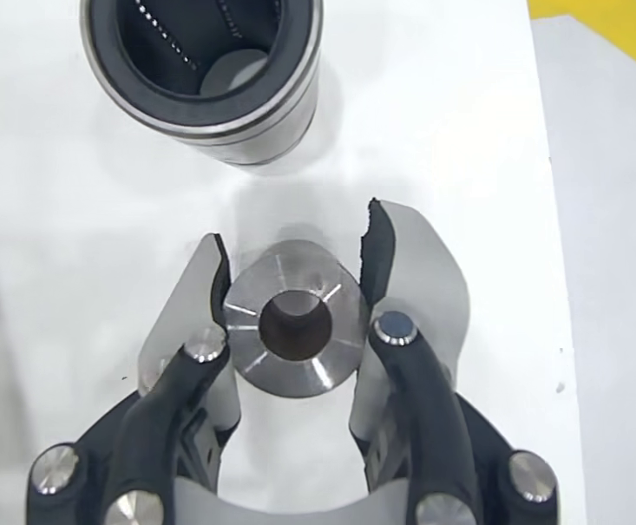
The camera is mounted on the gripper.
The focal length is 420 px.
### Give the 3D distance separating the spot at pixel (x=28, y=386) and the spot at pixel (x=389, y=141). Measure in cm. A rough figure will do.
17 cm

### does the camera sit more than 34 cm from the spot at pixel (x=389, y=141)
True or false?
false

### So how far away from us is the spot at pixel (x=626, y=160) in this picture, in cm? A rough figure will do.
72 cm

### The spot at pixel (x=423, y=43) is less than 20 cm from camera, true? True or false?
true

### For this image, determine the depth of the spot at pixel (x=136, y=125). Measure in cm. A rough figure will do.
15 cm

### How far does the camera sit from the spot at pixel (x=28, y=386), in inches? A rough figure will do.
7 in

